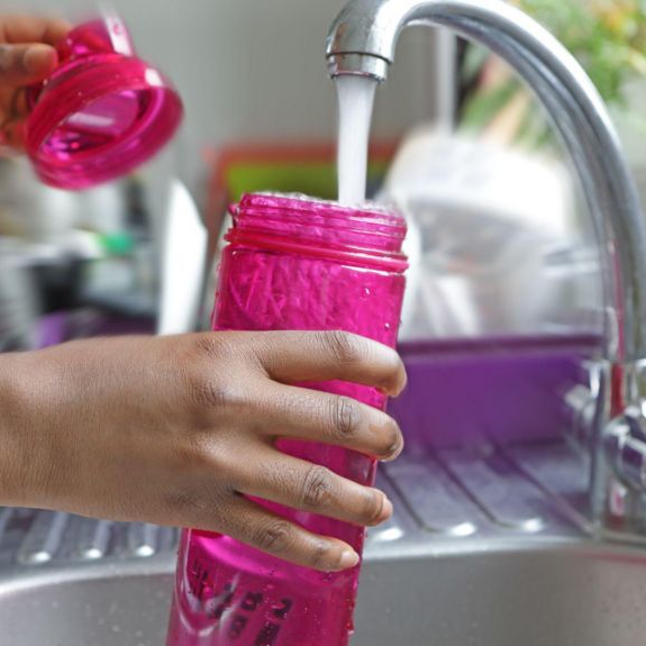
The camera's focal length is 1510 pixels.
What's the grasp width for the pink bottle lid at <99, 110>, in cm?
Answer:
7.5 centimetres
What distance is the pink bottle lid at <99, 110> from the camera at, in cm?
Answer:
The pink bottle lid at <99, 110> sits about 68.2 centimetres away.
